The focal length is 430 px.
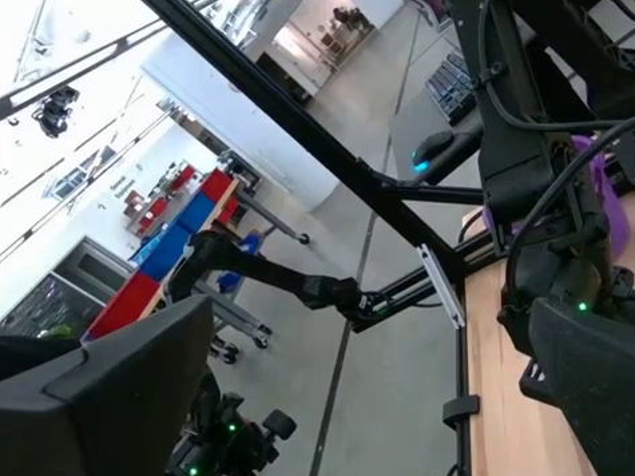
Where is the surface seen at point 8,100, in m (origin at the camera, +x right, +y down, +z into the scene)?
(-1.821, -0.809, 2.631)

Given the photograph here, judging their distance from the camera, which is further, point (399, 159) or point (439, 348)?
point (439, 348)

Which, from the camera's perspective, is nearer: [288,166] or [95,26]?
[95,26]

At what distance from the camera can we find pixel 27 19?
351.0 centimetres

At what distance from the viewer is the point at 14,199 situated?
4.566m

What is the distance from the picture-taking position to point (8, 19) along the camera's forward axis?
3.326m

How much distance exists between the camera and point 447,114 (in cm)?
109.8

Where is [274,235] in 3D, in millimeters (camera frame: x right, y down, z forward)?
(-512, -24, 5317)

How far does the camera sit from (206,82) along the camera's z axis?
4.249m

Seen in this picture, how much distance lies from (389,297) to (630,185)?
473mm

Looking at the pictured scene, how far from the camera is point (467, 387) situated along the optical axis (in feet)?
2.023

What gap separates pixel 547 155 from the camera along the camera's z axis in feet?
1.074

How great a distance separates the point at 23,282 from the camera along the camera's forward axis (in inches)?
182.63

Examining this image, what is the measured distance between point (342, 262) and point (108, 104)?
10.593ft

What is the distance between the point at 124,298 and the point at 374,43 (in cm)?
415.2

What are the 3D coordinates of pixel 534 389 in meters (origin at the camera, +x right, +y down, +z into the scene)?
(0.188, 0.132, 0.369)

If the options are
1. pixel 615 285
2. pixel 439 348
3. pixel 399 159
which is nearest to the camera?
pixel 615 285

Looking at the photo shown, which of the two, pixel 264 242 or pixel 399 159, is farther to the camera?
pixel 264 242

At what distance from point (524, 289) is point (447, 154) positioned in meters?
0.750

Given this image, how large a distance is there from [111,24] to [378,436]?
3759 mm

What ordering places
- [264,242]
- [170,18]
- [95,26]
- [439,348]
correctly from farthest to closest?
[264,242]
[95,26]
[439,348]
[170,18]

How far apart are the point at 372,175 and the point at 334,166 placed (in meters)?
0.062

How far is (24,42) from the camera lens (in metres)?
3.610
